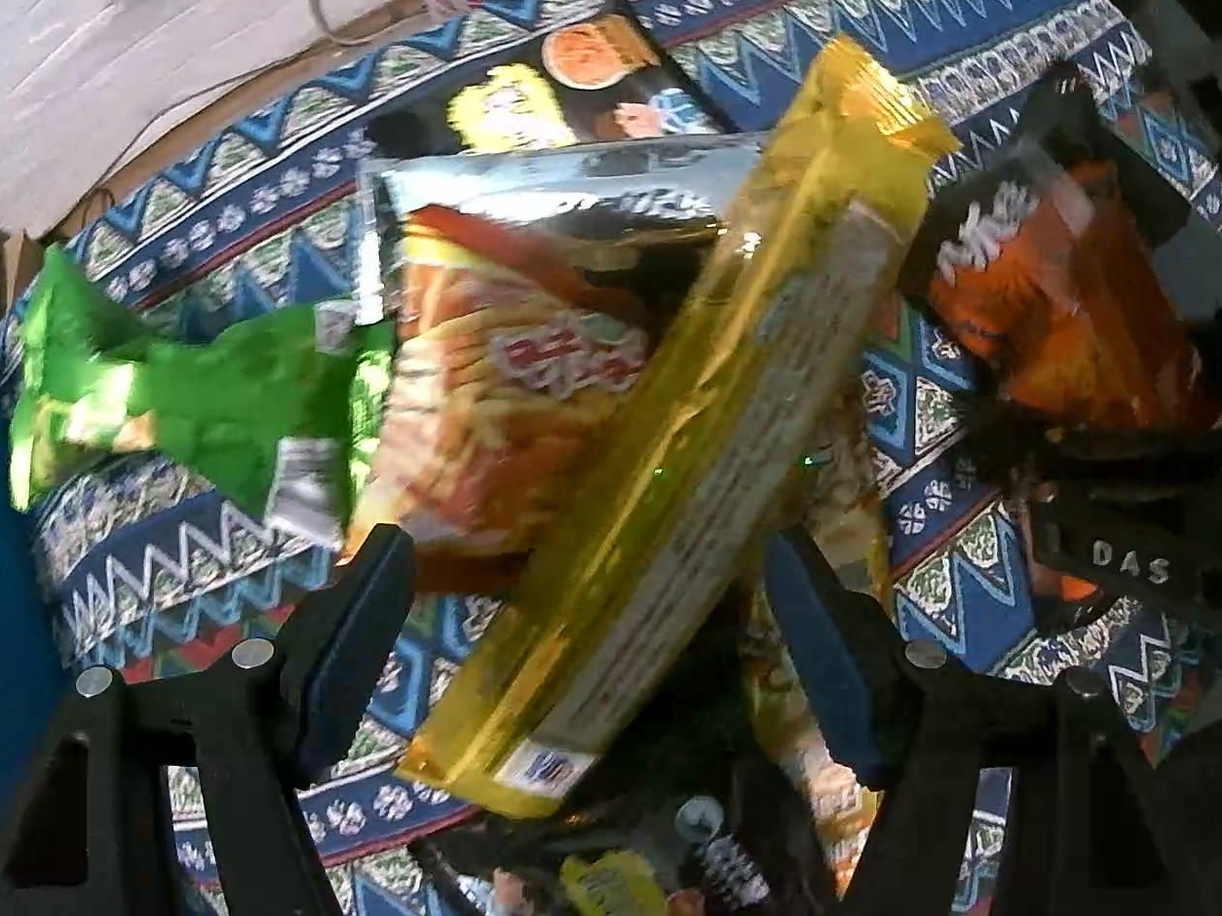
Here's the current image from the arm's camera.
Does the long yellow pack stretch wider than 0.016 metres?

yes

